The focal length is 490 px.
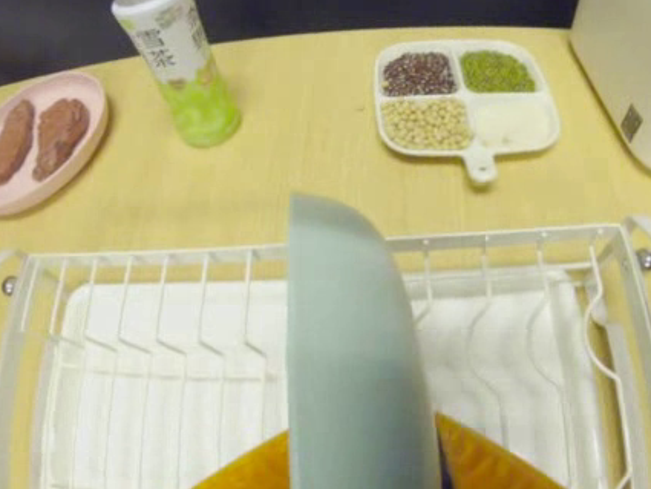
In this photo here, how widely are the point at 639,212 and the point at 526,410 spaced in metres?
0.225

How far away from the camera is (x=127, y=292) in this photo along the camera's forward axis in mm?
366

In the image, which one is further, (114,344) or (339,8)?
(339,8)

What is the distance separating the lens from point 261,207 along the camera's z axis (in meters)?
0.410

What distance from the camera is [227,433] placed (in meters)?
0.299

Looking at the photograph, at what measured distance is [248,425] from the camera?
300 millimetres

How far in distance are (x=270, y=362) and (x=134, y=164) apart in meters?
0.279

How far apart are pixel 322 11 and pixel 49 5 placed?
40.2 centimetres

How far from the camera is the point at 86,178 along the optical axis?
46.6cm

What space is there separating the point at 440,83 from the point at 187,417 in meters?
0.412

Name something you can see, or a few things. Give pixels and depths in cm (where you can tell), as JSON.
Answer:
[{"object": "pink dish", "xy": [32, 143], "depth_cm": 50.9}, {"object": "white wire dish rack", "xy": [118, 373]}, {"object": "wooden table", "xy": [302, 173], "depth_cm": 42.9}, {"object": "grey-blue plate", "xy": [356, 419]}, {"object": "divided tray", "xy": [467, 100], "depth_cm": 44.3}]

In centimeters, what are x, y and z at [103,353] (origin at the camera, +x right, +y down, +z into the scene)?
(-17.1, 9.5, 34.3)

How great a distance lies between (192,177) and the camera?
44.4 centimetres

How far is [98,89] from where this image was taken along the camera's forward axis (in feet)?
1.683

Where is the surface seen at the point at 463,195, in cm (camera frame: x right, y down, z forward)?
(11.2, -4.6, 39.2)

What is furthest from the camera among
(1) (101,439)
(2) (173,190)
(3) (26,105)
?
(3) (26,105)

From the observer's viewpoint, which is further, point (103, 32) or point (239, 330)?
point (103, 32)

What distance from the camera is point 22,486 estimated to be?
295 millimetres
